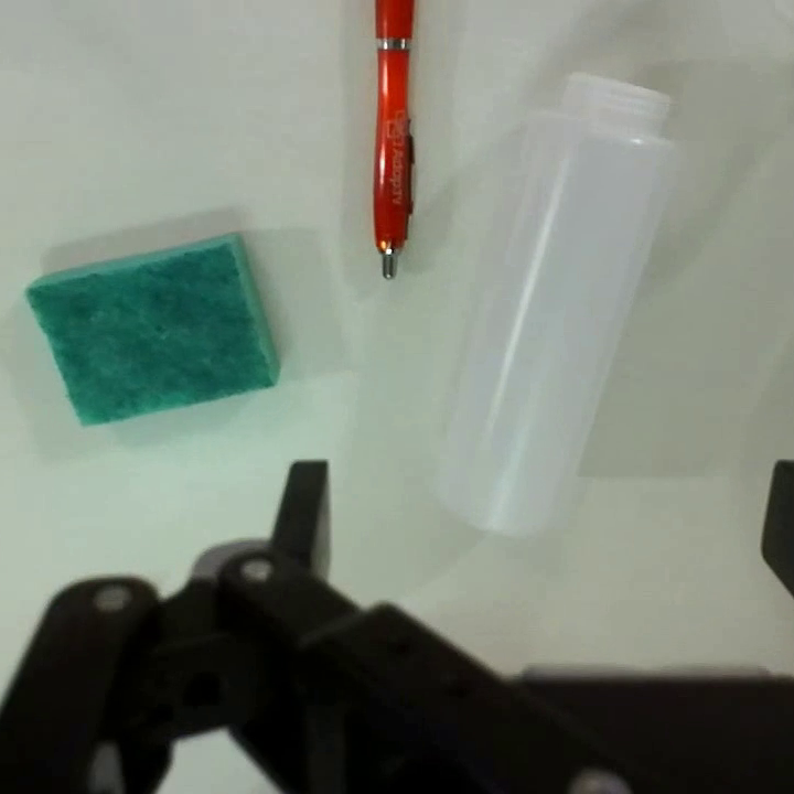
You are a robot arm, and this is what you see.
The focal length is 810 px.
What would the white bottle measure tip to tip?
(1) 186 mm
(2) 55 mm
(3) 101 mm
=> 1
Give your best guess for how wide the white bottle is.
(1) 58 mm
(2) 23 mm
(3) 36 mm
=> 1
Could you tell me whether the green sponge would fit into a gap 40 mm wide?
(1) No
(2) Yes
=> 1
How far is the white bottle at 566,251 to the green sponge at 153,326?
(1) 158 mm
(2) 237 mm
=> 1
